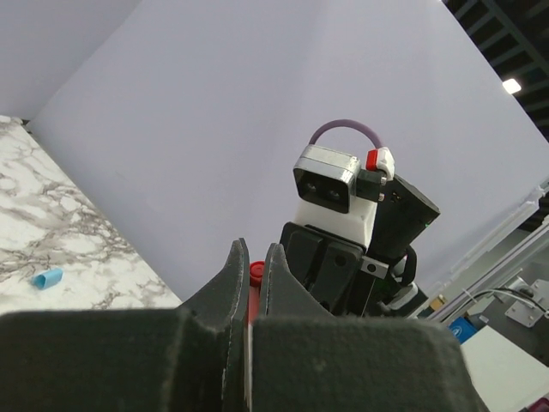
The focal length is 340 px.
How far does the camera sit from pixel [54, 307]?
(A) 100.7 cm (B) 71.8 cm (C) 51.1 cm (D) 36.4 cm
(C) 51.1 cm
Is it the case that pixel [502, 375] lies farther from the camera than pixel [511, 127]?
(A) Yes (B) No
(A) Yes
Estimate the distance between the camera and pixel [509, 328].
(A) 39.7 cm (B) 20.9 cm (C) 11.0 cm (D) 75.4 cm
(D) 75.4 cm
Who is nearer to the camera, pixel [351, 22] or pixel [500, 395]?
(A) pixel [351, 22] (B) pixel [500, 395]
(A) pixel [351, 22]
Give me the depth of pixel [413, 154].
(A) 81.2 cm (B) 36.9 cm (C) 392.9 cm (D) 178.7 cm
(A) 81.2 cm
Distance of pixel [509, 328] relative to pixel [351, 22]?
(A) 45.9 cm (B) 79.0 cm (C) 26.7 cm
(B) 79.0 cm
